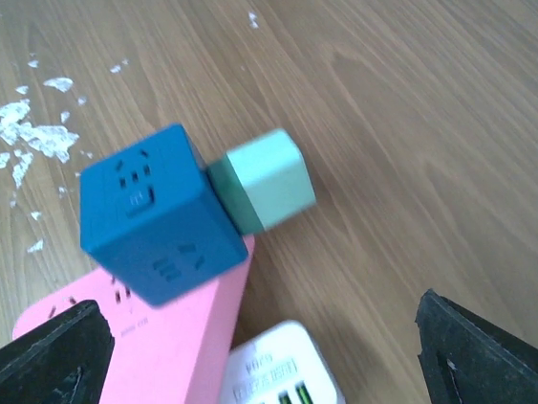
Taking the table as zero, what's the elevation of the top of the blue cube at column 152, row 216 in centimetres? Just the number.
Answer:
10.0
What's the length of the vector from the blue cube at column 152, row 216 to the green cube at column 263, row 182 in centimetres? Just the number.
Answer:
5.3
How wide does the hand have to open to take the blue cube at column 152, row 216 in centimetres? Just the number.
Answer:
5.7
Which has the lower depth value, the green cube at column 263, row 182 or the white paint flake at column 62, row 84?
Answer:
green cube
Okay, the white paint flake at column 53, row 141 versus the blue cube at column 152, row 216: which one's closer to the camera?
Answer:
blue cube
